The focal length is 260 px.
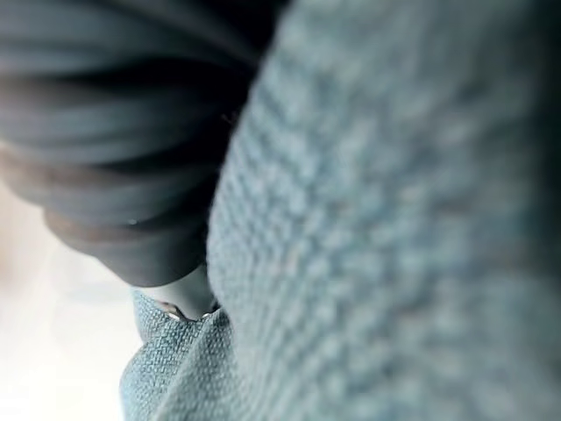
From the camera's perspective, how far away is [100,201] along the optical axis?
0.243ft

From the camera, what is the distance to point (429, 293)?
72 mm

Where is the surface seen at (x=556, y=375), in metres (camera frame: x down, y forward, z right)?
(0.034, 0.056, 0.061)

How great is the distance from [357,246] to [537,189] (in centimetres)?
3.7

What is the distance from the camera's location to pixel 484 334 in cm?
6.4

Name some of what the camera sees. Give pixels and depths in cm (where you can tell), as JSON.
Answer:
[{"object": "blue cushion", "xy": [394, 220]}, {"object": "dark cover", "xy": [115, 149], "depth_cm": 5.7}]

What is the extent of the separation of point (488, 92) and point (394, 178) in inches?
0.57

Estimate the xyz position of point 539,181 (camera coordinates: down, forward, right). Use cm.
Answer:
(-0.4, 2.7, 2.7)

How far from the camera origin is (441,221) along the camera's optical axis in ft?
0.120

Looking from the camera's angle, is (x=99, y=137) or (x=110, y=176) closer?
(x=99, y=137)

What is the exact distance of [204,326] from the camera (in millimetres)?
84

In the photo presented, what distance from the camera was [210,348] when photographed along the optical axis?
7.7 cm

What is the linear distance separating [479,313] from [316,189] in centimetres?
5.8

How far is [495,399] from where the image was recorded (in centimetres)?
6.1

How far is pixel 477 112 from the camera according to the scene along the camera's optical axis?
0.094 ft

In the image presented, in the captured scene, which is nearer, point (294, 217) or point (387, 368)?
point (294, 217)

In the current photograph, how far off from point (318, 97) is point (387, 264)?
0.055m
